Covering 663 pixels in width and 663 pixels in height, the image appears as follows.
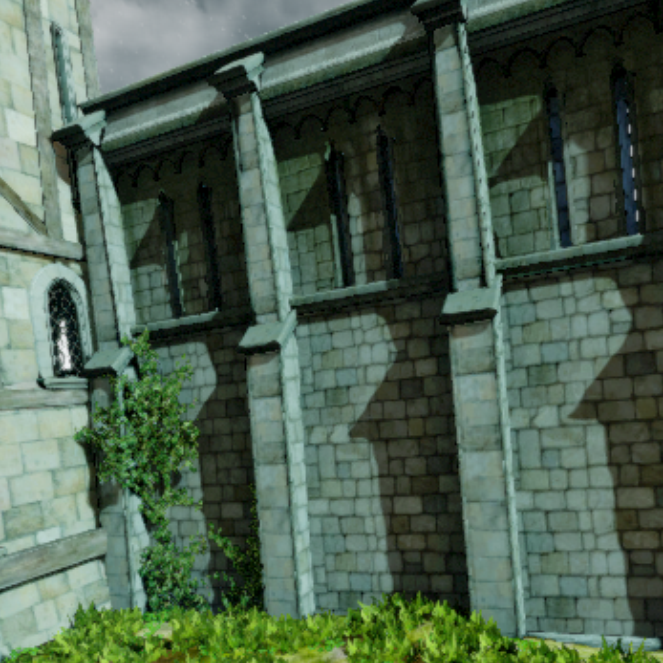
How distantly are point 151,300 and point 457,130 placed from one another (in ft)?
22.4

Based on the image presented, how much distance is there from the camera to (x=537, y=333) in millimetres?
9021

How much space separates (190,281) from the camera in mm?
12475

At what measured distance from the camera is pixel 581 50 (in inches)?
357

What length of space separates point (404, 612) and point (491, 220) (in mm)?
6265

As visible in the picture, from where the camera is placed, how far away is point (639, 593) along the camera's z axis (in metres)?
7.72

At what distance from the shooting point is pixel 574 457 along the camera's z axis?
27.8 ft

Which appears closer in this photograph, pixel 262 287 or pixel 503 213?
pixel 503 213

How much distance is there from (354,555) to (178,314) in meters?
5.91

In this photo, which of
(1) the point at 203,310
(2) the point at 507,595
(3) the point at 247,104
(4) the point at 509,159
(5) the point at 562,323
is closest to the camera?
(2) the point at 507,595

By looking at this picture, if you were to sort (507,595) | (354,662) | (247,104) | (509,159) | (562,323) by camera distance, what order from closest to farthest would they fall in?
1. (354,662)
2. (507,595)
3. (562,323)
4. (509,159)
5. (247,104)

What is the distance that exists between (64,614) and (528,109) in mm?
11504

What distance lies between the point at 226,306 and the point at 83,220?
350 centimetres

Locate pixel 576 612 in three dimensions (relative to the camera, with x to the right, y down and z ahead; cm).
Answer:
(358, 411, 810)

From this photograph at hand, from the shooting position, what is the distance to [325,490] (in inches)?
411

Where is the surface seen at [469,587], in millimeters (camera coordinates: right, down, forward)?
(2041, 3801, 8474)

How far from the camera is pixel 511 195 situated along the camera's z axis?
31.1 ft

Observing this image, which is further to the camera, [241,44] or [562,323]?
[241,44]

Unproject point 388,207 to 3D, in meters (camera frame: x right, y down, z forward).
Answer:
(1.02, -2.03, 10.63)

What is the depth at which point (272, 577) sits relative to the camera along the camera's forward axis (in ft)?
33.4

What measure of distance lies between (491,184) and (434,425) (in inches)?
152

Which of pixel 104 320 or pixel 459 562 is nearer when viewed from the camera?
pixel 459 562

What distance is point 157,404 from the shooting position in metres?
12.2
